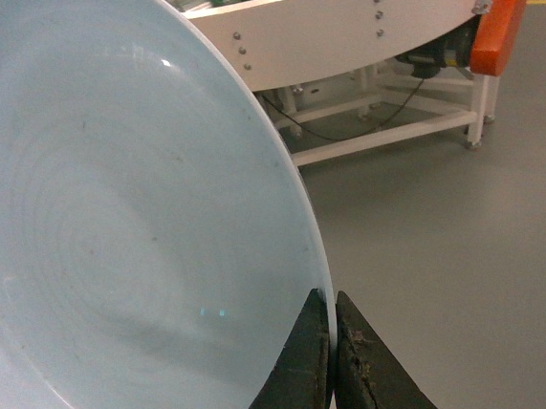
Between point (159, 77) and point (56, 208), the nearer to the camera turns out to be point (159, 77).
The blue tray at (123, 226) is at a depth of 132 millimetres.
The estimated depth of point (141, 75) from the camera is 108 millimetres.
Measured point to point, point (147, 237) and the blue tray at (123, 226) are 10 millimetres apart.
